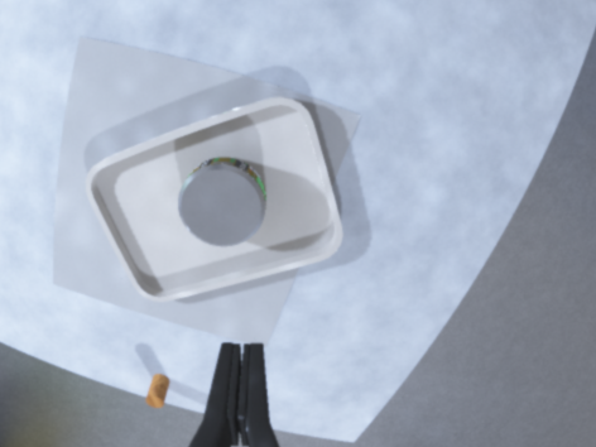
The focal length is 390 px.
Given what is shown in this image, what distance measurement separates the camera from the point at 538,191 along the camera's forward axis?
122.3 cm

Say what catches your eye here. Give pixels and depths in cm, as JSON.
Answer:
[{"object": "cylinder", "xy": [158, 390], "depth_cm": 47.0}, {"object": "tray", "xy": [157, 177], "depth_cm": 37.8}, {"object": "can", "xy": [222, 202], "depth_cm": 35.7}]

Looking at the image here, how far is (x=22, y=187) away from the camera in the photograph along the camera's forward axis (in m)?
0.37

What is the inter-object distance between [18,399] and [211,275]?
2061mm

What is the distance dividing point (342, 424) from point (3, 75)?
26.69 inches

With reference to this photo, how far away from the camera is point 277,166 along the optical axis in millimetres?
381

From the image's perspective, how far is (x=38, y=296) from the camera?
43.6cm

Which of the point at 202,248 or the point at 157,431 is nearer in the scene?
the point at 202,248

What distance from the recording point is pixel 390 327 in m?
0.48

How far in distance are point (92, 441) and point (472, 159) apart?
229.9 centimetres

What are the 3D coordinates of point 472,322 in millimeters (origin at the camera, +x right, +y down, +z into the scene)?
(727, 401, 1454)

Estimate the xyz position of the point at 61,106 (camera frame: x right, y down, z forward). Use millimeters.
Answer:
(-247, -126, 342)

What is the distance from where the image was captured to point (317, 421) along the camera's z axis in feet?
1.82

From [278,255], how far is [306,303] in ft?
0.25

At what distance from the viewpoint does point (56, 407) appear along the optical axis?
5.254ft

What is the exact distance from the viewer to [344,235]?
42.1cm
